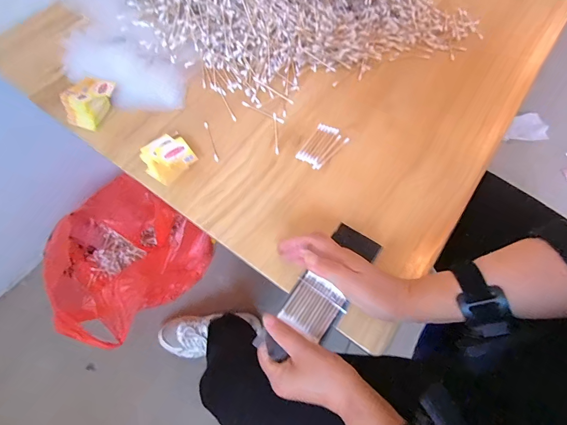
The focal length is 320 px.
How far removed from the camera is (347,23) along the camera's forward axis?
54.2 centimetres

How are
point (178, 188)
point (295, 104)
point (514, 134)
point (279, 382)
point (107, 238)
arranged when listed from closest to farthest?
point (279, 382) < point (178, 188) < point (295, 104) < point (107, 238) < point (514, 134)

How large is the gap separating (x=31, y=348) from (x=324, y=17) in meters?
1.071

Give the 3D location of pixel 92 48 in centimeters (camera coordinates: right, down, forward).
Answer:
(-30.5, -26.2, 51.0)

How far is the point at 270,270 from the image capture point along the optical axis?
1.242 ft

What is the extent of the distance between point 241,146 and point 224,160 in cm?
3.3

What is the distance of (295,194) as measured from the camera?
42.5cm

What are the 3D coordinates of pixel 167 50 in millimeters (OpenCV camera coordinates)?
(-190, -266, 525)

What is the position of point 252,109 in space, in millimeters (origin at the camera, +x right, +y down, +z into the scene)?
(-47, -157, 489)

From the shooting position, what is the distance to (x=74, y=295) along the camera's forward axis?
73.0 cm

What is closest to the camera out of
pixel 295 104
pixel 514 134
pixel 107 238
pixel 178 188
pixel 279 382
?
pixel 279 382

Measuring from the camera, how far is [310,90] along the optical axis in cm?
50.6

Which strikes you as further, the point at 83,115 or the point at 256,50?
the point at 256,50

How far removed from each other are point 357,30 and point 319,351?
0.505m

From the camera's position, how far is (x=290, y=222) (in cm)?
40.9

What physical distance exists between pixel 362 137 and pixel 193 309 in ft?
2.264

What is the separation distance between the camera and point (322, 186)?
1.404ft

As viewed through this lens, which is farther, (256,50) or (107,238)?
(107,238)

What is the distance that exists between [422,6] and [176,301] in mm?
882

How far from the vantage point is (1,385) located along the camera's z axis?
1092mm

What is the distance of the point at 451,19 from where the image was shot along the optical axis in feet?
1.886

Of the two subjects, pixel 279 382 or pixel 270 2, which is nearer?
pixel 279 382

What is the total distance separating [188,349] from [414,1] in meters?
0.888
